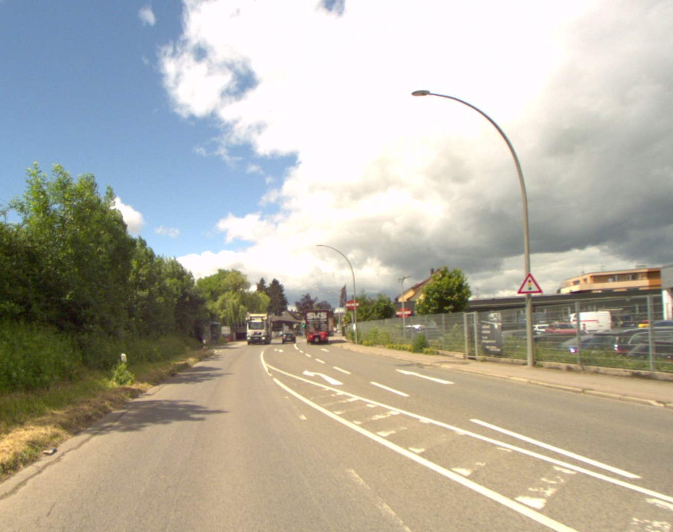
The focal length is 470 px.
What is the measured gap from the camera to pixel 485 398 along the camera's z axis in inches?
463

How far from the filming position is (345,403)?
1047 centimetres

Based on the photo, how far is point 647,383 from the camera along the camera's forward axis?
13461 mm

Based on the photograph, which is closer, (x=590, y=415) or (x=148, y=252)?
(x=590, y=415)

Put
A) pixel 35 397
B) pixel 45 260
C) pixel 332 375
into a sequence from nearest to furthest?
1. pixel 35 397
2. pixel 45 260
3. pixel 332 375

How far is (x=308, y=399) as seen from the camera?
1094 centimetres

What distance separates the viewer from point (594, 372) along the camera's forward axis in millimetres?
15237

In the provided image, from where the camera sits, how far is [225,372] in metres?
18.7

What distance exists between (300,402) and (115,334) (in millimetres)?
11550

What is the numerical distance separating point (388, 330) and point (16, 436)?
104 ft

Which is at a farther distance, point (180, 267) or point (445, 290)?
point (180, 267)

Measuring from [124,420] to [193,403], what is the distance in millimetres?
2311

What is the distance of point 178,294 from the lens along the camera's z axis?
4125 cm

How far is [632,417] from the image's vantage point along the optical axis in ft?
31.6

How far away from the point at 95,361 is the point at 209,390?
14.3 ft

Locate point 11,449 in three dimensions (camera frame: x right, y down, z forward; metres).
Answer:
(-4.43, 2.45, 5.26)

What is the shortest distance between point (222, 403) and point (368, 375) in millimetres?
7759

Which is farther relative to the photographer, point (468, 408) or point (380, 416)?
point (468, 408)

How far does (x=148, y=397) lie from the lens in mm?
11276

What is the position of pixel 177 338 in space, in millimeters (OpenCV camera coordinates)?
(-12801, 5612, 35211)

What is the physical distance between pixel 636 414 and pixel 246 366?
613 inches

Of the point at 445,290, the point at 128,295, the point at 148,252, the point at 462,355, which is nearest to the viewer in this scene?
the point at 128,295

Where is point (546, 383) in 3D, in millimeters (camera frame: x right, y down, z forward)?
(5526, 3322, 14373)
